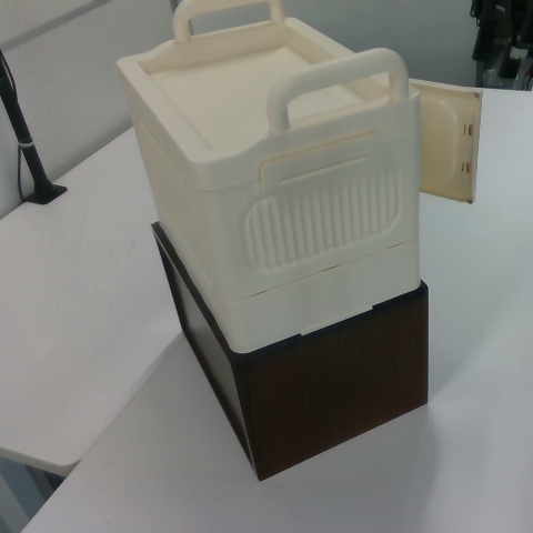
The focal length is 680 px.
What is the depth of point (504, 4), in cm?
78.0
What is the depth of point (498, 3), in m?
0.79
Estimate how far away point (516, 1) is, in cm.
75.8
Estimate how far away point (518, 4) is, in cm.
75.9
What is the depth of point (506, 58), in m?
0.78
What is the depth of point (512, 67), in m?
0.78
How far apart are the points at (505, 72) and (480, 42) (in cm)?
7.5
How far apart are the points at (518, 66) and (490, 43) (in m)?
0.08
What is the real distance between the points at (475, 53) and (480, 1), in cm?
6.1
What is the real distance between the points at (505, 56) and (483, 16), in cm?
7.6
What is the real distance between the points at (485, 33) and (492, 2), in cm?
4.3
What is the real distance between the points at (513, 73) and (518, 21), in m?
0.06
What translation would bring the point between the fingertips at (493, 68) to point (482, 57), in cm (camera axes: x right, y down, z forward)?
-0.9, -2.1, 2.5
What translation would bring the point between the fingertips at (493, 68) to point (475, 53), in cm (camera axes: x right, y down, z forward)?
-1.8, -2.4, 2.0
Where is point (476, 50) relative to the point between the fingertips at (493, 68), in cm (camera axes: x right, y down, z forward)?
-1.7, -2.7, 1.8
